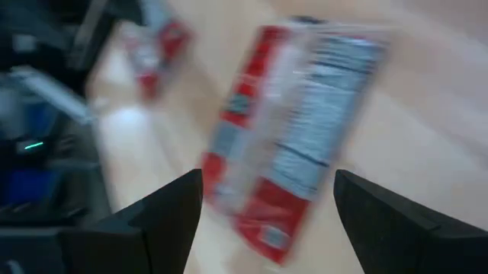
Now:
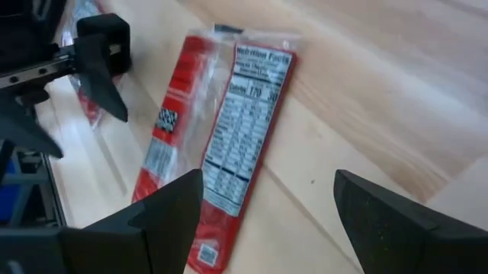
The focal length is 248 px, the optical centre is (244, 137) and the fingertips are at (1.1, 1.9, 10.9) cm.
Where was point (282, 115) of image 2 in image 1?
[364, 102]
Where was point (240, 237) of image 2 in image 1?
[308, 221]
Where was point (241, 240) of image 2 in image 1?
[309, 223]
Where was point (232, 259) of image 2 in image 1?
[297, 242]
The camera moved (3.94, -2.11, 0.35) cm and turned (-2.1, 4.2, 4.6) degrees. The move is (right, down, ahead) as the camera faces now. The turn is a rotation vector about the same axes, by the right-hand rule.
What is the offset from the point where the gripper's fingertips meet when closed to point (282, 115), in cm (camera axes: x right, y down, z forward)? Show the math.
Match in image 1: (364, 102)
Lens distortion: small
Without the rotation = (364, 102) rotated by (2.1, -4.2, -4.6) degrees = (340, 85)
Shift in x = 340 - 282 = 58 px
Pixels from centre = 340 - 244 = 96 px
Depth = (focal length × move right - pixels from centre × move ahead) / shift = (248 × 3.94 - 96 × 0.35) / 58 = (977.12 - 33.6) / 58 = 943.52 / 58 = 16.3 cm
Right of the camera = (x - centre x) × depth / focal length = (282 - 244) × 16.3 / 248 = 2.5 cm
Down from the camera = (y - centre y) × depth / focal length = (115 - 137) × 16.3 / 248 = -1.4 cm
From the fingertips = (right, down, depth) - fingertips = (2.5, -1.4, 16.3) - (1.1, 1.9, 10.9) = (1.4, -3.3, 5.4) cm
If I closed now, would that point be between the fingertips? no
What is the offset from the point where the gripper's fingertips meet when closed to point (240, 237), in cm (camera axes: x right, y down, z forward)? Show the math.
Match in image 1: (308, 221)
Lens distortion: small
Without the rotation = (308, 221) rotated by (2.1, -4.2, -4.6) degrees = (294, 205)
Shift in x = 294 - 240 = 54 px
Pixels from centre = 294 - 244 = 50 px
Depth = (focal length × move right - pixels from centre × move ahead) / shift = (248 × 3.94 - 50 × 0.35) / 54 = (977.12 - 17.5) / 54 = 959.62 / 54 = 17.8 cm
Right of the camera = (x - centre x) × depth / focal length = (240 - 244) × 17.8 / 248 = -0.3 cm
Down from the camera = (y - centre y) × depth / focal length = (237 - 137) × 17.8 / 248 = 7.2 cm
From the fingertips = (right, down, depth) - fingertips = (-0.3, 7.2, 17.8) - (1.1, 1.9, 10.9) = (-1.4, 5.3, 6.9) cm
If I closed now, would that point be between the fingertips? no
